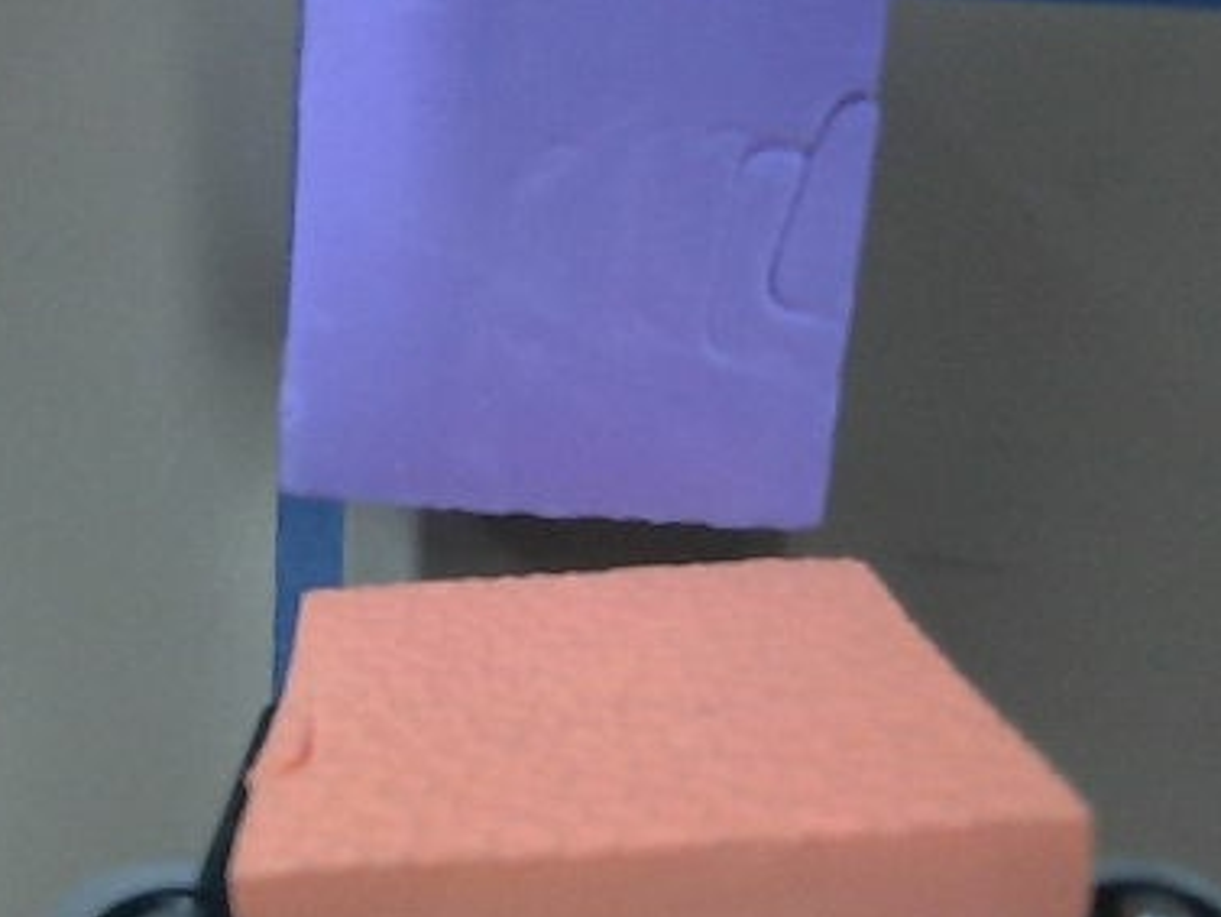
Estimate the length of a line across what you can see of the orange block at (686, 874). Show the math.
Real span ~ 6.1 cm
Opposite edges: (231, 874), (1089, 874)
Apparent span = 1089 - 231 = 858 px
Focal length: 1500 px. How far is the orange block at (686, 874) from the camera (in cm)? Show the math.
Distance from the camera = focal length * real span / apparent span = 1500 * 6.1 / 858 = 10.7 cm
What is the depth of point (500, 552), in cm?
21.9
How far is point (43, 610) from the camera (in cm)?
22.2
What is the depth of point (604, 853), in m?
0.11
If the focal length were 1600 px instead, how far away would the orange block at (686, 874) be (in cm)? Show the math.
Distance from the camera = focal length * real span / apparent span = 1600 * 6.1 / 858 = 11.4 cm
